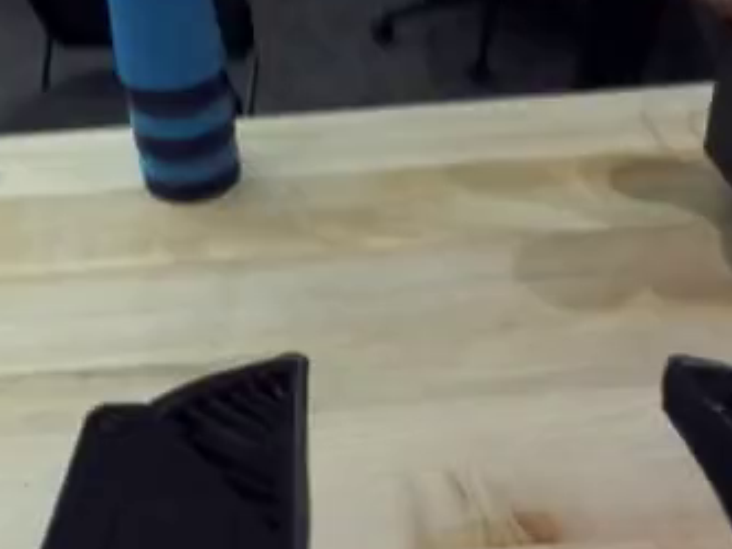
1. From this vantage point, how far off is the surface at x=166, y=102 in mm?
Estimated at 539 mm.
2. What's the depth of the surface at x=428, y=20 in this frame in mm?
Around 2877 mm.
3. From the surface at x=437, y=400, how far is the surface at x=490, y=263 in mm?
Looks like 123 mm.
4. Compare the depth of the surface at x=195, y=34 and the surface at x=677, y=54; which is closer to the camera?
The surface at x=195, y=34, by the look of it.
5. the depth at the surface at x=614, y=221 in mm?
573 mm or so.
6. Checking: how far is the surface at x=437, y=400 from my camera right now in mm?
Estimated at 456 mm.
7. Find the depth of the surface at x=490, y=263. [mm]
About 541 mm from the camera.
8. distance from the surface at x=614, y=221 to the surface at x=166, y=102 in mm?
Somewhere around 318 mm.
